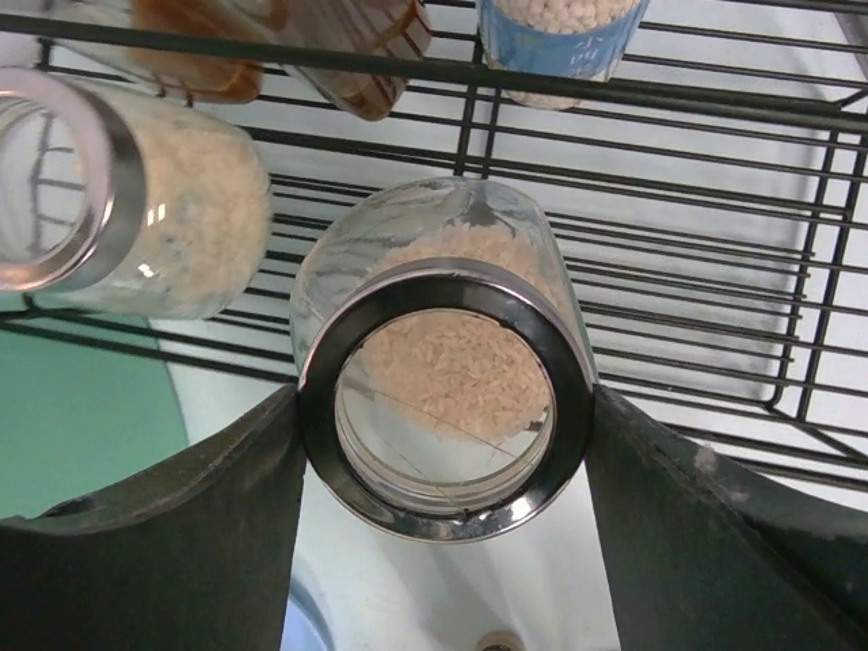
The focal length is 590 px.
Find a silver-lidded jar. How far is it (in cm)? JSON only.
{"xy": [95, 189], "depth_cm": 17.3}
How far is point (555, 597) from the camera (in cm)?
42.4
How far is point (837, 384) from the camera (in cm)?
38.6
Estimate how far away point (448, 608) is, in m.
0.435
